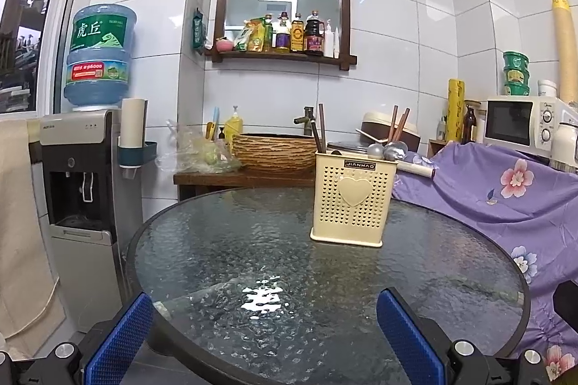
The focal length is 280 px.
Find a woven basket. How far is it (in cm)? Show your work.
Pixel: (260, 151)
Edge pixels: (274, 134), (274, 171)
Span in the image = 171 − 134 = 37 px
True span ≈ 13.8 cm
Depth = focal length × true span ÷ span in the image = 280 × 13.8 ÷ 37 = 104.4 cm
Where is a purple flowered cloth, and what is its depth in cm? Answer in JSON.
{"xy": [475, 178], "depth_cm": 92.1}
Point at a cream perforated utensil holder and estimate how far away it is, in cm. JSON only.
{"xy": [353, 186], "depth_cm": 45.0}
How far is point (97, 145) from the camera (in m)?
0.762
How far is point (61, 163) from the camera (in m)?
0.779
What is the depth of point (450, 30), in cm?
116.7
